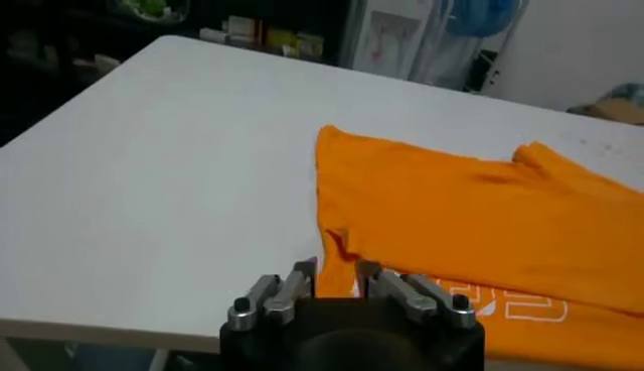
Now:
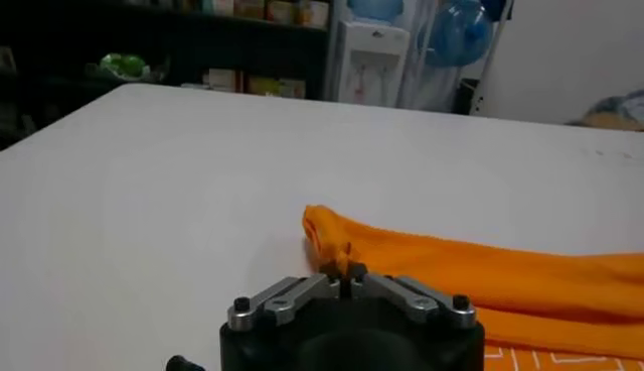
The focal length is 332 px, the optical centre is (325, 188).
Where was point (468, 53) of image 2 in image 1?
[490, 25]
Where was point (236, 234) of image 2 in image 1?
[267, 180]
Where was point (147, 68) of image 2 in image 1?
[168, 9]
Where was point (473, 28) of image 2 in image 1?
[498, 0]
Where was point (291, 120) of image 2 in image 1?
[311, 85]
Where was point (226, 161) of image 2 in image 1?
[257, 119]
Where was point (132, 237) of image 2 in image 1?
[189, 174]
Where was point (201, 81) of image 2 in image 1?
[220, 27]
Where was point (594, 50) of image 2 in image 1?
[621, 33]
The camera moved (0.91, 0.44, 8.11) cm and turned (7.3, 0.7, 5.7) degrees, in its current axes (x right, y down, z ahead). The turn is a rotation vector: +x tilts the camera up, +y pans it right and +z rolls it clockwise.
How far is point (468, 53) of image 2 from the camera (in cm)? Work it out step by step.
In image 1: (490, 25)
Lens distortion: small
Without the rotation = (490, 25) rotated by (-7.3, -0.7, -5.7) degrees = (462, 61)
Disparity in y = 61 - 53 = 8 px, too small to triangulate
Depth ≈ 151.7 cm
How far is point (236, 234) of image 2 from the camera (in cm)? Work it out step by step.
In image 1: (267, 180)
Lens distortion: small
Without the rotation = (267, 180) rotated by (-7.3, -0.7, -5.7) degrees = (264, 228)
Disparity in x = 264 - 236 = 28 px
Pixels from centre = 264 - 325 = -61 px
Depth = (focal length · move right - pixels from centre · move ahead) / disparity = (332 · 0.91 - (-61) · 8.11) / 28 = (302.12 - (-494.71)) / 28 = 796.83 / 28 = 28.5 cm
